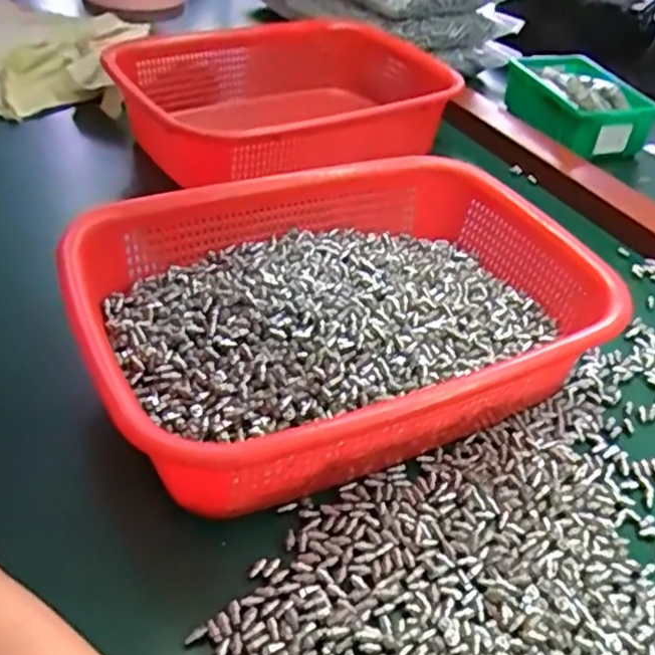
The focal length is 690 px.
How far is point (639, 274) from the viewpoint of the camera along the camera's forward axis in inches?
20.64

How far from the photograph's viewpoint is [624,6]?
1015 millimetres

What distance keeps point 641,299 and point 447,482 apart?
249mm

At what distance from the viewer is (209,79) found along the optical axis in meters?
0.67

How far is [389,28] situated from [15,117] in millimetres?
386

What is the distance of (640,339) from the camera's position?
46.1 centimetres

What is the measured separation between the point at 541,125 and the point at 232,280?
0.45 metres

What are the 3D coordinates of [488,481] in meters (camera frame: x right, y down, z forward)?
(0.084, 0.080, 0.359)

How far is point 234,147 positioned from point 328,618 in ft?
1.08

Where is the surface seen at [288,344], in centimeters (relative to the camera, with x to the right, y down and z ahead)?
(-2.0, 0.9, 36.7)

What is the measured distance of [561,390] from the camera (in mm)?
416

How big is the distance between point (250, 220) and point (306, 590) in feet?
0.76

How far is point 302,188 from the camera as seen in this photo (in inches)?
17.92

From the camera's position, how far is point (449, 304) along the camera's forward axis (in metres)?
0.42

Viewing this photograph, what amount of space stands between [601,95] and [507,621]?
566mm

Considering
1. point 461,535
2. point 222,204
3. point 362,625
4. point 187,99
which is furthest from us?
point 187,99

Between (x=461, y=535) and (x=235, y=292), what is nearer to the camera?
(x=461, y=535)

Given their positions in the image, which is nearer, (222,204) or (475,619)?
(475,619)

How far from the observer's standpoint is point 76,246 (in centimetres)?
37.5

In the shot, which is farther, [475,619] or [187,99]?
[187,99]

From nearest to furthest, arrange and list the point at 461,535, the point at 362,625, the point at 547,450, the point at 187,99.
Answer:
the point at 362,625 < the point at 461,535 < the point at 547,450 < the point at 187,99

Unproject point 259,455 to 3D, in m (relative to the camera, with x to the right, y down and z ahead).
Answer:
(-0.027, 0.050, 0.278)

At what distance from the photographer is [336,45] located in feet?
2.32
